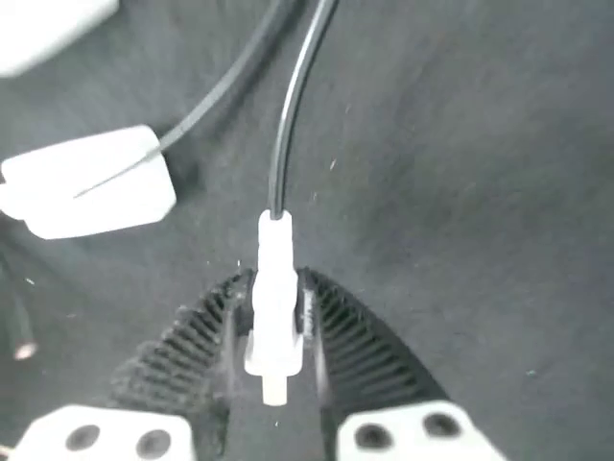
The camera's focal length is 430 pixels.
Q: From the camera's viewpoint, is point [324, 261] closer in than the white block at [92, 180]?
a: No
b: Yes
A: a
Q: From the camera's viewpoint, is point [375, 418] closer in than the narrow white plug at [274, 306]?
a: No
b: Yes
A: b
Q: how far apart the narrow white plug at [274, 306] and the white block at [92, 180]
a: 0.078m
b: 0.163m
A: a
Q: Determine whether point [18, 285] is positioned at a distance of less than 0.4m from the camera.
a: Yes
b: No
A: a
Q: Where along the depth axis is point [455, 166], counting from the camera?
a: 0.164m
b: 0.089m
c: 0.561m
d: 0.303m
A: a
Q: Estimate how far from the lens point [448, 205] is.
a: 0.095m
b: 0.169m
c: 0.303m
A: b
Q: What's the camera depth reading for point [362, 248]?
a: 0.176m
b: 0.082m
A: a
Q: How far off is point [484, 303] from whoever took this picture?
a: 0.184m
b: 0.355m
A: a
